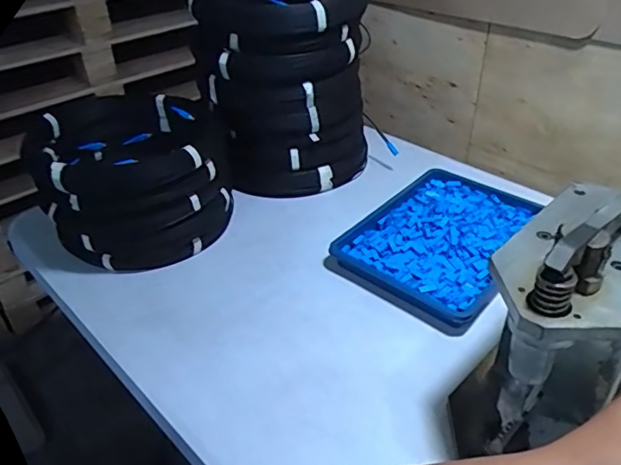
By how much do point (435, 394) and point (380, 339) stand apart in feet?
0.335

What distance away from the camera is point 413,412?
614 millimetres

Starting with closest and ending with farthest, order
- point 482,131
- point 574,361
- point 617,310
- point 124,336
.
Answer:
1. point 617,310
2. point 574,361
3. point 124,336
4. point 482,131

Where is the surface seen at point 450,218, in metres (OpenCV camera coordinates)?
(0.231, -0.024, 0.873)

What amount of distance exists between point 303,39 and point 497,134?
518mm

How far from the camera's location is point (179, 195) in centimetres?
73.2

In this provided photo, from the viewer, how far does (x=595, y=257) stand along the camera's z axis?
0.432 metres

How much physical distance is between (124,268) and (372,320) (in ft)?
1.238

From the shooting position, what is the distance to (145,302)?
0.763 metres

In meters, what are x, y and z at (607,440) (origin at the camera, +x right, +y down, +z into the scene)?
(0.182, 0.128, 0.325)

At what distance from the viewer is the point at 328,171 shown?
3.153ft

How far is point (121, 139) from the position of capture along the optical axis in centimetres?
91.6

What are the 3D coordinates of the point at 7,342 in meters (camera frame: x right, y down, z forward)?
(-0.898, 0.325, 1.572)

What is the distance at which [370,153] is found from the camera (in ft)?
3.490

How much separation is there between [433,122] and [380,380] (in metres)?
0.744

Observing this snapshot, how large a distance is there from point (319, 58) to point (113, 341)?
0.518 metres

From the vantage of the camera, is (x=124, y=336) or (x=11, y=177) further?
(x=11, y=177)

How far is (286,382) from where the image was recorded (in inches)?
25.40

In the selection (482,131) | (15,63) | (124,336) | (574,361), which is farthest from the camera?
(15,63)

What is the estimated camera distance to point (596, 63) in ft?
2.988

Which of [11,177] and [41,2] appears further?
[11,177]

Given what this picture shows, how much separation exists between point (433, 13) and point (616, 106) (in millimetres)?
405

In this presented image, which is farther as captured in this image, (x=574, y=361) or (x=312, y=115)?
(x=312, y=115)
